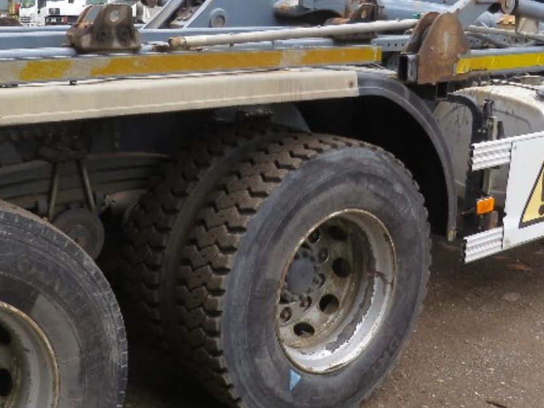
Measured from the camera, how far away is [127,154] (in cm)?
281

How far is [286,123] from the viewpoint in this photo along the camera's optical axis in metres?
3.09

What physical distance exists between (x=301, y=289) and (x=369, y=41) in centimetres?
111

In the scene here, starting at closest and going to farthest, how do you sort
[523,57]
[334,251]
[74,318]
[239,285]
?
[74,318] → [239,285] → [334,251] → [523,57]

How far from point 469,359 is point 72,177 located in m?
2.07

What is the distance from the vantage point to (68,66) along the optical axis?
2329 mm

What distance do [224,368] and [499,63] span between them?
2.00 meters

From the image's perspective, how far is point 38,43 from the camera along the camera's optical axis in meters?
3.12

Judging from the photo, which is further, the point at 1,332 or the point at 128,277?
the point at 128,277

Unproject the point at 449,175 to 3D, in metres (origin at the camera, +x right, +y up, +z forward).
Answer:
(0.74, 0.12, 3.45)

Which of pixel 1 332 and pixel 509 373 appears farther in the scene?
pixel 509 373

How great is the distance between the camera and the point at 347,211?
2.98 meters

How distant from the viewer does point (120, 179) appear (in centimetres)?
288

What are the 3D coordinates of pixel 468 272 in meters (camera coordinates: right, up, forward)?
(1.17, -0.40, 4.92)

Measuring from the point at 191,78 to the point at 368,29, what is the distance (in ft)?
3.34

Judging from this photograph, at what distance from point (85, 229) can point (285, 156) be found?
728 mm

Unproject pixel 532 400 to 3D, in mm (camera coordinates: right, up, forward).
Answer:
(1076, -810, 3440)

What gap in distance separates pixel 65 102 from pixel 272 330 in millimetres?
1150

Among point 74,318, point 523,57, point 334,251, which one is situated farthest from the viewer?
point 523,57

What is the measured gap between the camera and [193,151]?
9.57ft

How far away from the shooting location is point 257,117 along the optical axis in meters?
3.03

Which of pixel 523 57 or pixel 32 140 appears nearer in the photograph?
pixel 32 140

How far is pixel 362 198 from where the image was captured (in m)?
3.01
